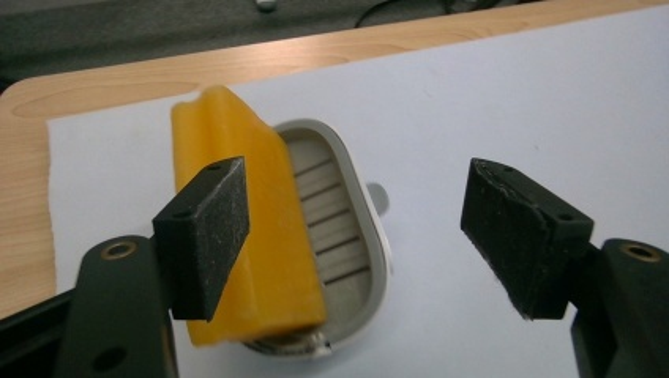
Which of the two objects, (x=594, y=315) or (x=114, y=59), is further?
(x=114, y=59)

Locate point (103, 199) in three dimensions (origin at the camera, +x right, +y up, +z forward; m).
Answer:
(-0.148, -0.006, 0.218)

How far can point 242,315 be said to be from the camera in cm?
12.7

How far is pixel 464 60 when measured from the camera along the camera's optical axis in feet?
1.081

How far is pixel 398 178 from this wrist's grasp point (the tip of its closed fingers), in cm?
15.6

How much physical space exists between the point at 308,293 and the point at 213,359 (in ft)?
0.242

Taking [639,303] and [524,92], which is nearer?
[639,303]

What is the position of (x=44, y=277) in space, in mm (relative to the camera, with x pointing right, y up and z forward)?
(-179, -55, 210)

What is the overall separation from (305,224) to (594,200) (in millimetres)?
239

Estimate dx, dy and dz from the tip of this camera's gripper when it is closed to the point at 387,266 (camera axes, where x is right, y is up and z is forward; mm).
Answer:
(22, -45, 69)

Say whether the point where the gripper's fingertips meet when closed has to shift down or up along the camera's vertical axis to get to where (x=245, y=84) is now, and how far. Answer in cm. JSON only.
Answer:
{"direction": "up", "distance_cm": 8.1}

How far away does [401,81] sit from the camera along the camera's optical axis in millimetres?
304

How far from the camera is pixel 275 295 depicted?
14.2 centimetres

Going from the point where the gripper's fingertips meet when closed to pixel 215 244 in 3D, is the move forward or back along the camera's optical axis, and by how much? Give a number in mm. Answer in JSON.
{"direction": "back", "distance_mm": 24}

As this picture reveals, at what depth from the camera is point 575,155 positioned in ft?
0.961

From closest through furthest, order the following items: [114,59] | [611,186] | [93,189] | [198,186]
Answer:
[198,186] → [93,189] → [611,186] → [114,59]

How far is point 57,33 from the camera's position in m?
1.030

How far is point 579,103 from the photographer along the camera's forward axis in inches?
12.76

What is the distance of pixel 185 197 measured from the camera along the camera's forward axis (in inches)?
3.21

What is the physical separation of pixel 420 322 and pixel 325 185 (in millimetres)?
104

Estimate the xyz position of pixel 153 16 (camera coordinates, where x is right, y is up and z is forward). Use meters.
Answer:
(-0.591, 0.566, 1.110)

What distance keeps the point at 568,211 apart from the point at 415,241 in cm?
16.5

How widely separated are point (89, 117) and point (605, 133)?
428 millimetres

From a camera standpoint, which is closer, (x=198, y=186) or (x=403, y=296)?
(x=198, y=186)

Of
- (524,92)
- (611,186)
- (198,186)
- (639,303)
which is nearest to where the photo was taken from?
(639,303)

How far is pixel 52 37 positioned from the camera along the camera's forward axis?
1024 mm

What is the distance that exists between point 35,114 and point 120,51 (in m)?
0.957
